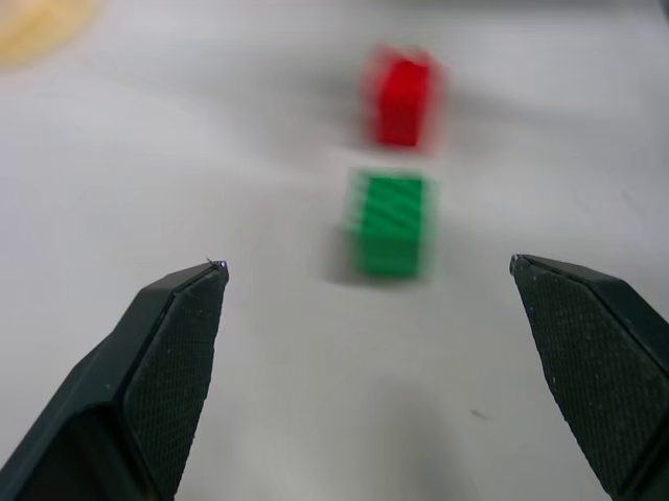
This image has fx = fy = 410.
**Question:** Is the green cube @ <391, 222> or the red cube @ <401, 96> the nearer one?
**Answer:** The green cube.

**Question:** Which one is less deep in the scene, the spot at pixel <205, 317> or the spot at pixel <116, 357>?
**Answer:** The spot at pixel <116, 357>.

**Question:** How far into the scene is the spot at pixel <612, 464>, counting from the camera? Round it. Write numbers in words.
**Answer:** Seven centimetres.

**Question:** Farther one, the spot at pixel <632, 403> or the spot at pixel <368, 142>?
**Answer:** The spot at pixel <368, 142>.

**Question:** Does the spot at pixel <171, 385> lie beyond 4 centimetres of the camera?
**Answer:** Yes.

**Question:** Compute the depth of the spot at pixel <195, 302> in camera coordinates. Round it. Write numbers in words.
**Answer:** Eight centimetres.

